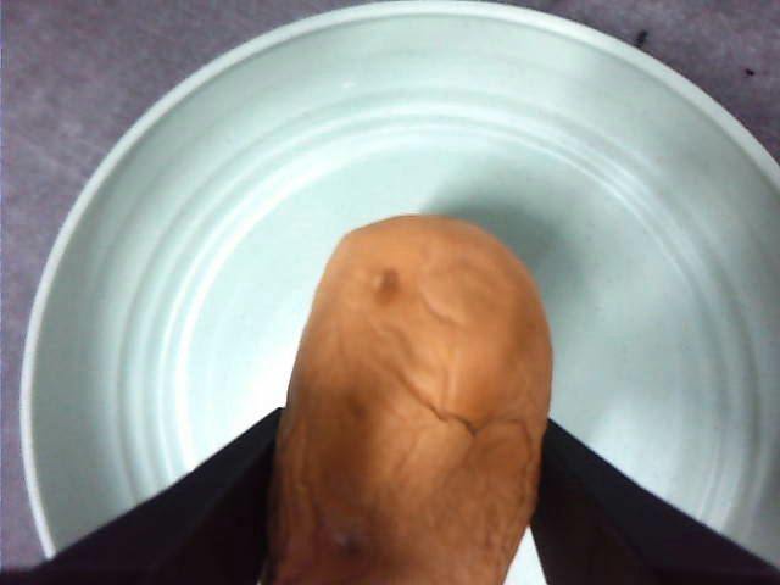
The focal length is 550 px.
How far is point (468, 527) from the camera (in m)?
0.091
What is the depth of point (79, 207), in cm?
13.5
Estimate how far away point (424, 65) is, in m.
0.133
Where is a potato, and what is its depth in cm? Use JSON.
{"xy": [405, 482], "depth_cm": 8.9}
